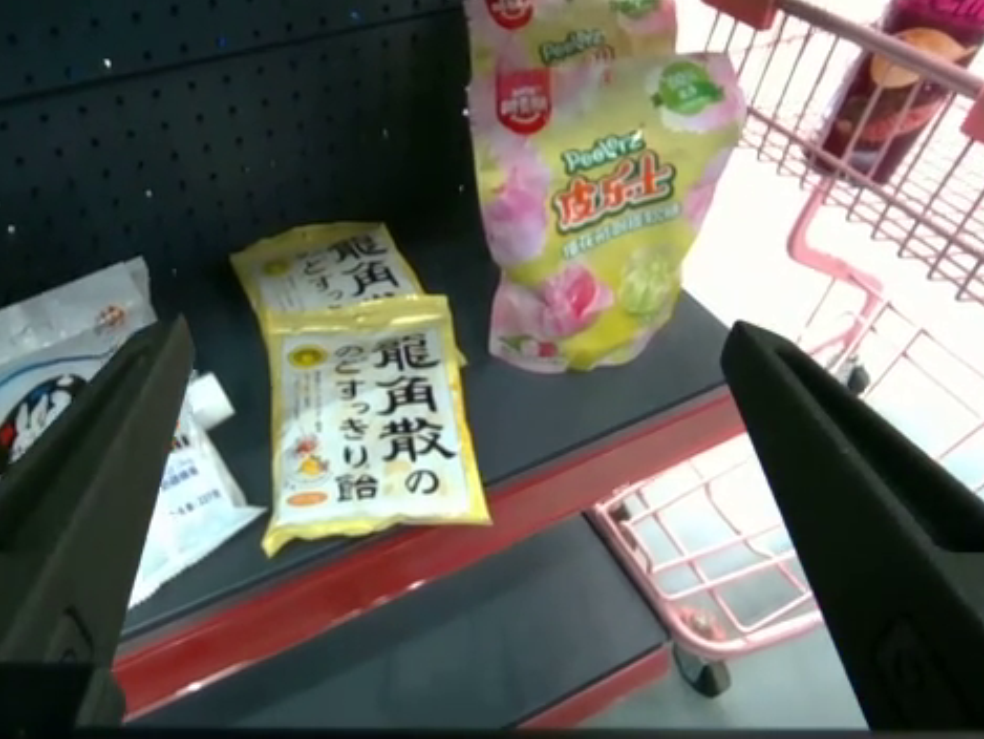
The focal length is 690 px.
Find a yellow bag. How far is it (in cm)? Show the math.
Pixel: (372, 437)
Edges: (274, 434), (463, 407)
Size in the image = √((463 - 274)² + (434 - 407)²) = 191 px
Physical size ≈ 12.2 cm
Depth = focal length · physical size / size in the image = 690 · 12.2 / 191 = 44.1 cm
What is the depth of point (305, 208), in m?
0.583
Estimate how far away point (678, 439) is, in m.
0.491
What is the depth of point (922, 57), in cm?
37.8
